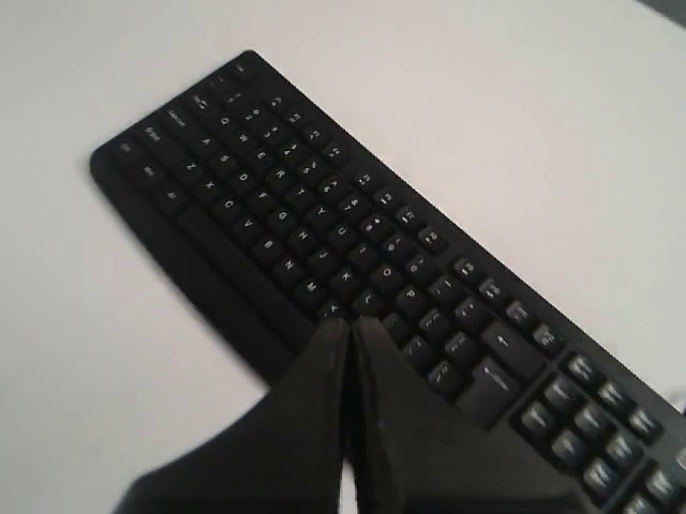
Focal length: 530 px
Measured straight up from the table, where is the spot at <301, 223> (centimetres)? Relative to the table, the height of the spot at <301, 223> is 1.9 centimeters.
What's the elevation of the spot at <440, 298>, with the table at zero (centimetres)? The spot at <440, 298> is 2.1 centimeters above the table.
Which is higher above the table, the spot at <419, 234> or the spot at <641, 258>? Of the spot at <419, 234> and the spot at <641, 258>, the spot at <419, 234> is higher.
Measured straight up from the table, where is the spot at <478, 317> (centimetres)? Relative to the table, the height of the spot at <478, 317> is 2.2 centimeters.
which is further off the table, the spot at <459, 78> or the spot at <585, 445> The one that's higher is the spot at <585, 445>.
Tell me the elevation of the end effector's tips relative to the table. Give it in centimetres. The tool tip's height over the table is 18.1 centimeters.
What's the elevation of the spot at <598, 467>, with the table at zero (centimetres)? The spot at <598, 467> is 2.1 centimeters above the table.
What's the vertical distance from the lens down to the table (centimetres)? The camera is 30.4 centimeters above the table.
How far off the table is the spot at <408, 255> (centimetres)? Relative to the table, the height of the spot at <408, 255> is 2.1 centimeters.
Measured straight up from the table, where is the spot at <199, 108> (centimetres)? The spot at <199, 108> is 1.9 centimeters above the table.
